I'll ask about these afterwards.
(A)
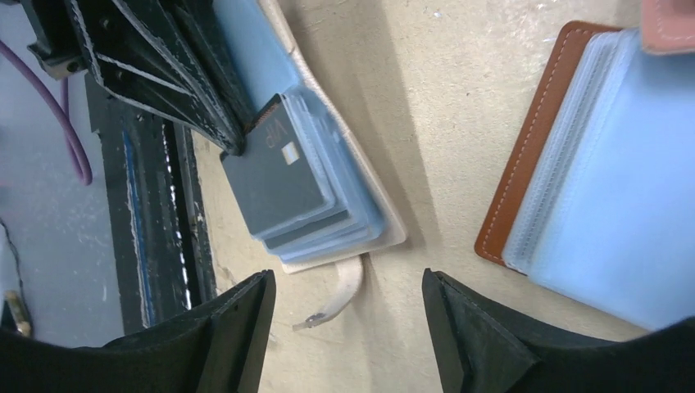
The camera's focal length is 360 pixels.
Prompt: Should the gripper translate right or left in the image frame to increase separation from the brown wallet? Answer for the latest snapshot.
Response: left

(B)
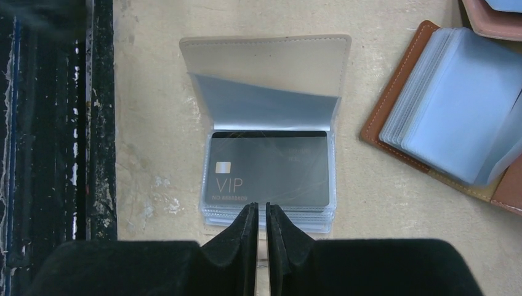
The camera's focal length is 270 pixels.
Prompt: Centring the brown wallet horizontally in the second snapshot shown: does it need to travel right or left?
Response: left

